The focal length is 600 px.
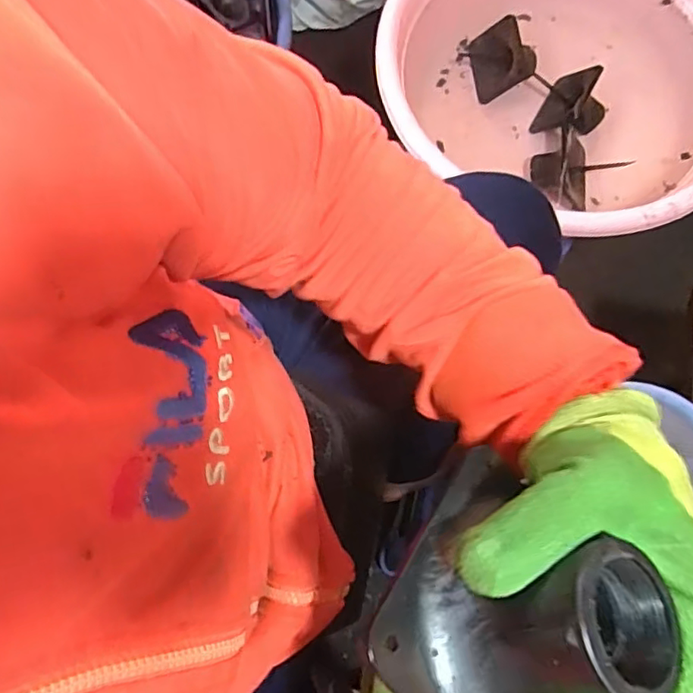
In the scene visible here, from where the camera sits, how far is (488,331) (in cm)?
25.6

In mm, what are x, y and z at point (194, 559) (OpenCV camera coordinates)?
(-55, 77, 216)

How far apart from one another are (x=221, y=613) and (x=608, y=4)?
33.97 inches

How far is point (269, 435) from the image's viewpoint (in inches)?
13.22

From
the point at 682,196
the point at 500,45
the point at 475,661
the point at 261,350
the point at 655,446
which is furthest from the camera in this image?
the point at 500,45

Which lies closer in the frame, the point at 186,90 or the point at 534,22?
the point at 186,90

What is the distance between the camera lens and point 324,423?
1.263 ft

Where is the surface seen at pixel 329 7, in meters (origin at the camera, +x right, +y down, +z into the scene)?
(-0.038, -0.752, 1.326)

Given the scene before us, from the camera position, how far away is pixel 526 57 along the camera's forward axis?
0.762 metres

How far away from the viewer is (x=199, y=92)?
188 millimetres

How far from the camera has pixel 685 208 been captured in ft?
2.029

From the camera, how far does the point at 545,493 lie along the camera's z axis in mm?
186

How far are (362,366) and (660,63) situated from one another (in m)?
0.651

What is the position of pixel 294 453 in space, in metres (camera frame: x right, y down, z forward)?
(-0.031, 0.063, 0.352)

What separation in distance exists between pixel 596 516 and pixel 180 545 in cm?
13.8

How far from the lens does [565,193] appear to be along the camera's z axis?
688mm

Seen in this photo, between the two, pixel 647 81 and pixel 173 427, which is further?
pixel 647 81

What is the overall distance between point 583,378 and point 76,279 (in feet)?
0.606

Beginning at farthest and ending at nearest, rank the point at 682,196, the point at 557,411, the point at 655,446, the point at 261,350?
the point at 682,196, the point at 261,350, the point at 557,411, the point at 655,446

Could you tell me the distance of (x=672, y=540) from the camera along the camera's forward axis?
194 millimetres

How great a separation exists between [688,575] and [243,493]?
0.522ft

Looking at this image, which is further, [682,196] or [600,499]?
[682,196]

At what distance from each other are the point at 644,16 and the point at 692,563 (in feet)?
2.657
